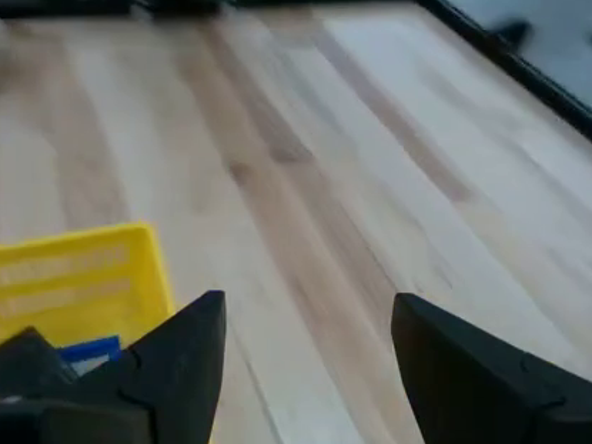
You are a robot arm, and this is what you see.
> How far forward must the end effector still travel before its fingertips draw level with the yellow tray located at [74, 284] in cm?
approximately 15.2 cm
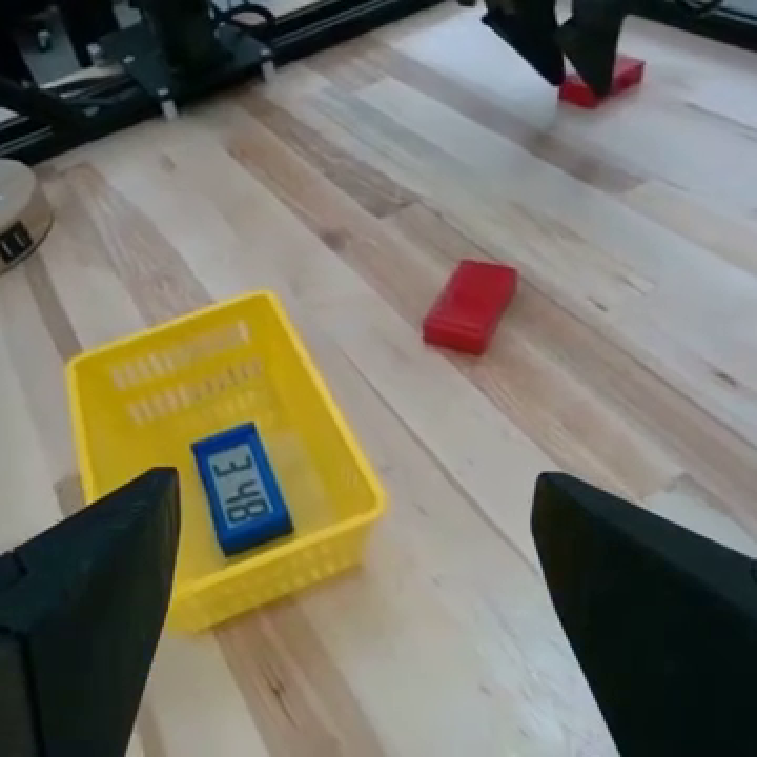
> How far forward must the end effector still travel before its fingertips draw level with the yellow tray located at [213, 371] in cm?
approximately 25.3 cm
